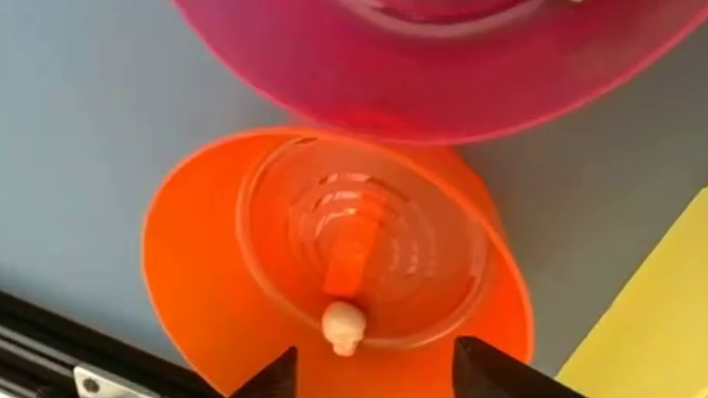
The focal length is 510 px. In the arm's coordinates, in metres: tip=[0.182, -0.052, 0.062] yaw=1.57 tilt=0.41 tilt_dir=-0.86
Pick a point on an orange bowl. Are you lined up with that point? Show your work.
Orange bowl: at (335, 285)
Going straight down, the gripper lands at: (419, 207)
Gap right in the image ≈ -0.028 m
Gap up in the image ≈ -0.038 m
Image right, in the arm's axes = (cos(yaw), sin(yaw)) = (cos(1.57), sin(1.57)) = (0.001, 1.000)
Image up, in the arm's axes = (-sin(yaw), cos(yaw)) = (-1.000, 0.001)
Move = gap right · image right + gap up · image up = -0.028 · (0.001, 1.000) + (-0.038) · (-1.000, 0.001) = (0.038, -0.028) m
Goal = tip + move = (0.182, -0.052) + (0.038, -0.028) = (0.220, -0.080) m
Length of the move = √(0.038² + (-0.028)²) = 0.047 m
Lined up (within 0.02 m)? 0.047 ≥ 0.02, so no
